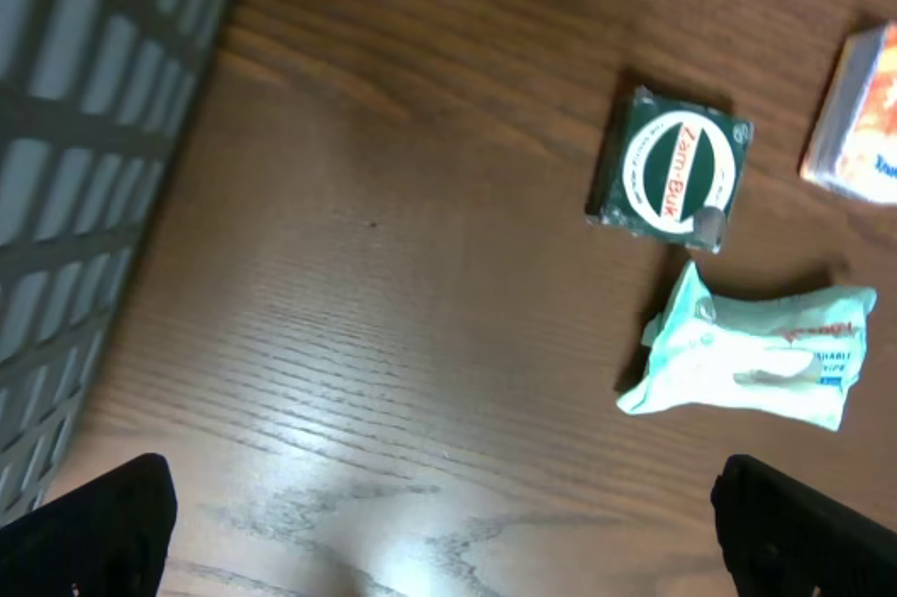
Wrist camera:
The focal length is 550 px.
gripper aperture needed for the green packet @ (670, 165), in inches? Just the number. 2.5
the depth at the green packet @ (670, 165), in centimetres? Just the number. 25.6
